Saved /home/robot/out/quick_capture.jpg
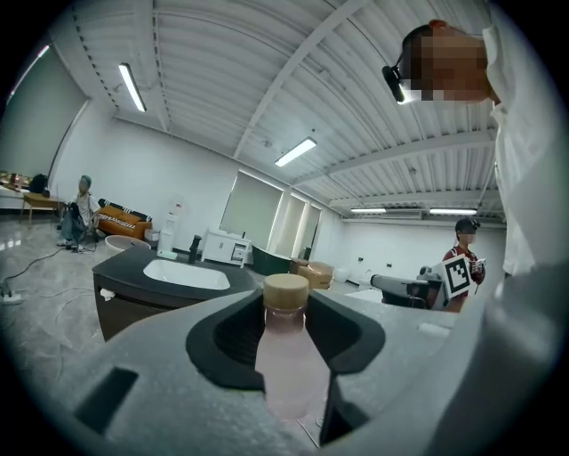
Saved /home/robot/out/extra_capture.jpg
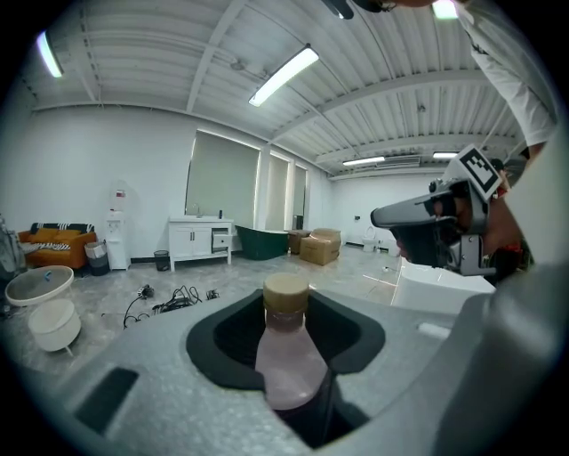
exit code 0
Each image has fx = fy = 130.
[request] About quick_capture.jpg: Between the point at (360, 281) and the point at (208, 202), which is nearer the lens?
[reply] the point at (208, 202)
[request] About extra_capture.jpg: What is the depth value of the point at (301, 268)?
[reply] roughly 2.38 metres
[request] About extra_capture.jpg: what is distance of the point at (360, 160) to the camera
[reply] roughly 3.17 metres
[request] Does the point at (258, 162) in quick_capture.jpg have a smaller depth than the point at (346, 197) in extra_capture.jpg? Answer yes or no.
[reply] yes
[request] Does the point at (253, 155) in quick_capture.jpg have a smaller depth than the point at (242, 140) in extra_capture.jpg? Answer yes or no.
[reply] no
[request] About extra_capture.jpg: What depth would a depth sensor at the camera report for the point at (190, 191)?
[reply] roughly 2.21 metres
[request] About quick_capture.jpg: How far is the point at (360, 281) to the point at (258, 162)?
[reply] roughly 5.04 metres
